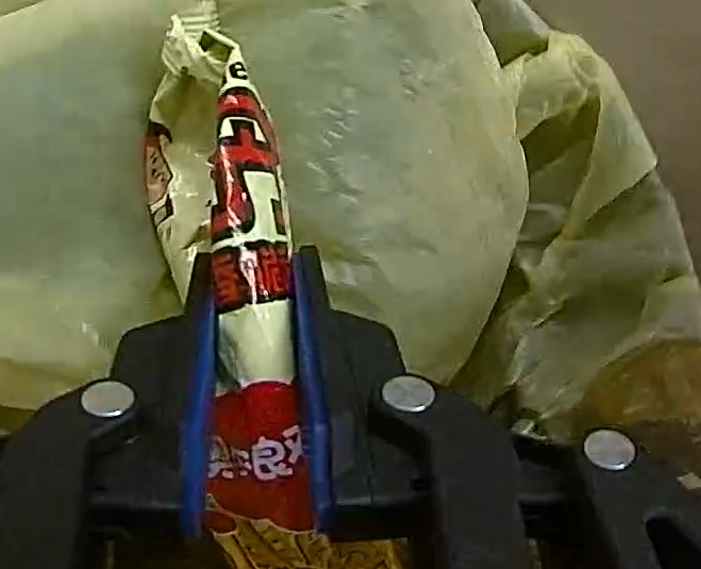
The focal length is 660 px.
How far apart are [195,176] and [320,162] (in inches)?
1.22

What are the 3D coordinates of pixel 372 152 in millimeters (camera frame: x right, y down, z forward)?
(5, -29, 141)

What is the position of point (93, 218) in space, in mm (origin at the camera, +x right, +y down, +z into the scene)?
(-44, -10, 107)

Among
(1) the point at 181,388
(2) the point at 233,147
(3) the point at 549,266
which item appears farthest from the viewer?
(3) the point at 549,266

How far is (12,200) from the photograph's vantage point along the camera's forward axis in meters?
0.096

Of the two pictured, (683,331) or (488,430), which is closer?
(488,430)

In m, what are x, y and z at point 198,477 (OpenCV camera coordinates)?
(-0.017, 0.024, 0.074)

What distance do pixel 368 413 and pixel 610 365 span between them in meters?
0.113

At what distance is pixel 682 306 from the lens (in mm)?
167

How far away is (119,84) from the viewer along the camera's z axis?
4.32 inches

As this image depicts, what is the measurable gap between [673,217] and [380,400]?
13.3 cm

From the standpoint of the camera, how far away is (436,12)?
0.497 feet

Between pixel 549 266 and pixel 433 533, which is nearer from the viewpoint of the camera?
pixel 433 533

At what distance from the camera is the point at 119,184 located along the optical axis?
0.111m

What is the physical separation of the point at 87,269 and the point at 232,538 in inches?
2.07

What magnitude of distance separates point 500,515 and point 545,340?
126 millimetres

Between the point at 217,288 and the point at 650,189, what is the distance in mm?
134

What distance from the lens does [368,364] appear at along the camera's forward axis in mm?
93

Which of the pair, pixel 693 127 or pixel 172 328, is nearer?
pixel 172 328

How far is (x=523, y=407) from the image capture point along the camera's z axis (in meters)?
0.179

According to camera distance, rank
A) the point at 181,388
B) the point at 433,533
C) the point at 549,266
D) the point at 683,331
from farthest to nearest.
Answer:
the point at 549,266 → the point at 683,331 → the point at 181,388 → the point at 433,533

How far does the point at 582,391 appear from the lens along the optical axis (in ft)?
0.568

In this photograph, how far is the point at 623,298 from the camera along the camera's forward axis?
0.584 ft
